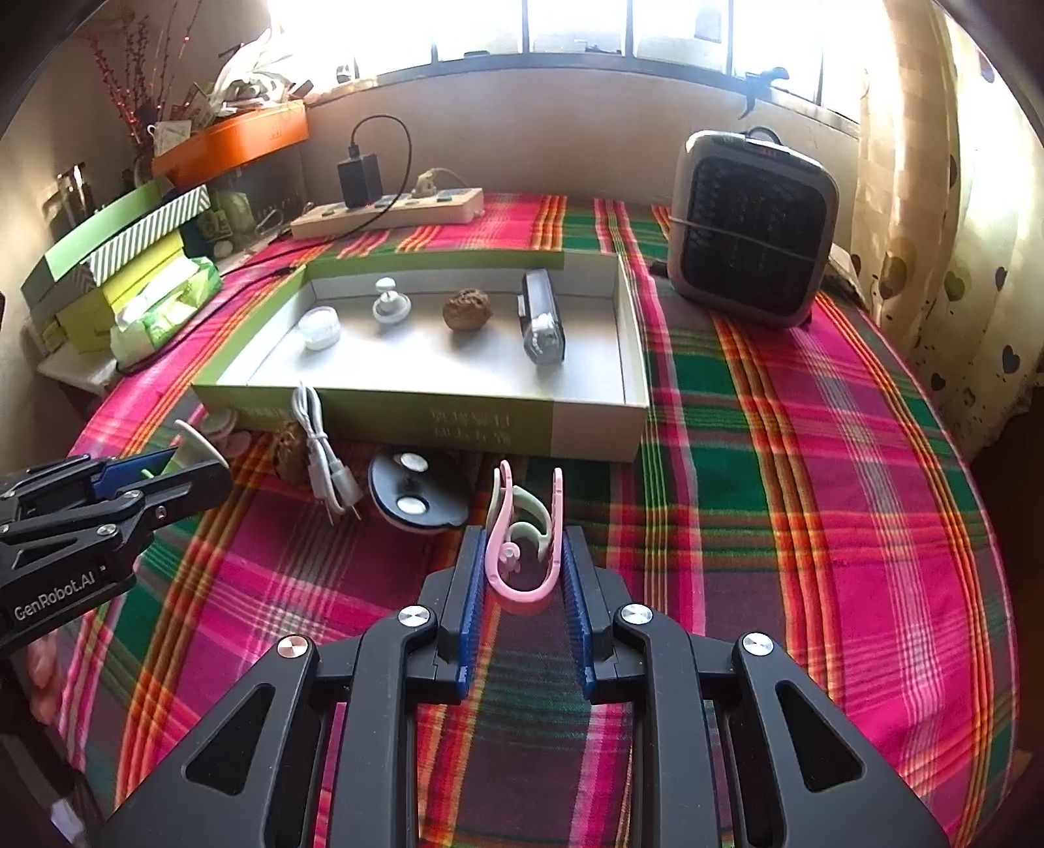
Which way does the heater slide in the picture if it's pulled toward the pink clip, right or left?
1. right
2. left
=> 2.
Considering only the pink clip and the heater, is the pink clip in the background or the foreground?
1. the foreground
2. the background
=> 1.
If the camera were pointing due south, would the heater be east or west of the pink clip?
1. east
2. west
=> 2.
When a scanner sweeps this picture from top to bottom, does it reach the pink clip later than the heater?
1. no
2. yes
=> 2.
